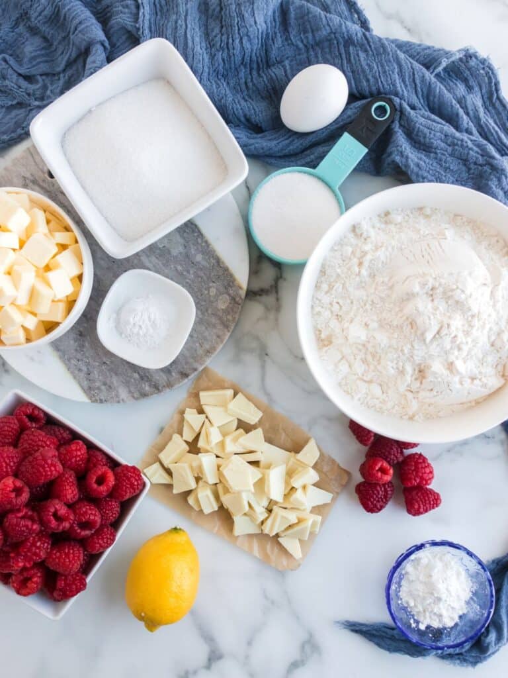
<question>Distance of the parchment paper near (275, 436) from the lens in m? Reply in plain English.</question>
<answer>The camera is 0.768 metres from the parchment paper near (275, 436).</answer>
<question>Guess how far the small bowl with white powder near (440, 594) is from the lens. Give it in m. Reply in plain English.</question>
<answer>About 0.721 metres from the camera.</answer>
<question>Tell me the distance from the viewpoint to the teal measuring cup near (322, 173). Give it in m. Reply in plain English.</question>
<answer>Roughly 0.745 metres.</answer>
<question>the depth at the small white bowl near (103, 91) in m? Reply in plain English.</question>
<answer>Its depth is about 0.723 metres.</answer>
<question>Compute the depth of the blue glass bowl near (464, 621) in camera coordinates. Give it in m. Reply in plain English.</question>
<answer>Roughly 0.732 metres.</answer>
